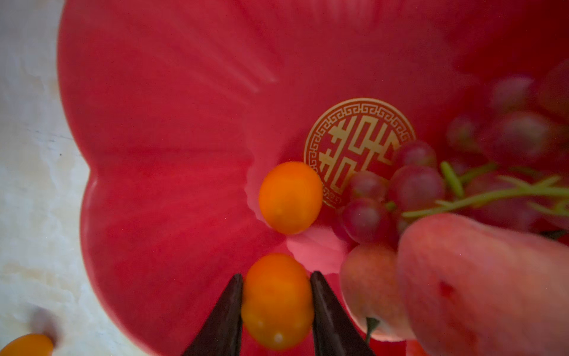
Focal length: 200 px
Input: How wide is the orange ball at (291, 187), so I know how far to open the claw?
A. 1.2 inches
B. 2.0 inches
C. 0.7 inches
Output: A
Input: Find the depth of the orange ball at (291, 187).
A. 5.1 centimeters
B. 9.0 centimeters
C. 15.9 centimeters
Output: B
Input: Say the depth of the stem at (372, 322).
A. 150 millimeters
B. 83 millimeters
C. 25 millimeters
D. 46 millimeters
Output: B
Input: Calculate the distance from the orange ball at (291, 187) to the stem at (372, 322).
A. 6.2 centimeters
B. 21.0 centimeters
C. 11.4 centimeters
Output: A
